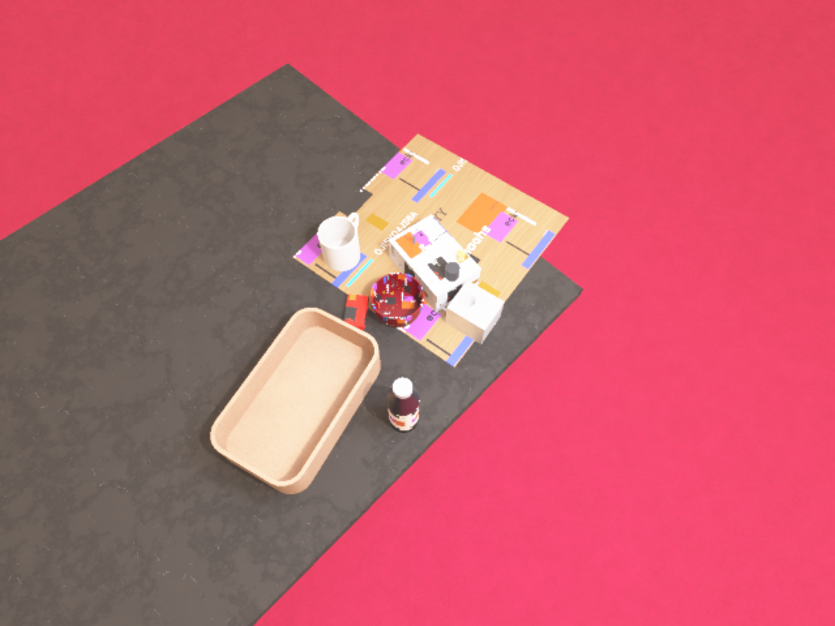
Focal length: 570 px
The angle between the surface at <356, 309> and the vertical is 90 deg.
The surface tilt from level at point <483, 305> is 1 deg.
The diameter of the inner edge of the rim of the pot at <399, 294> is 9.7 cm.
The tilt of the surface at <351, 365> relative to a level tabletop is 0 deg.
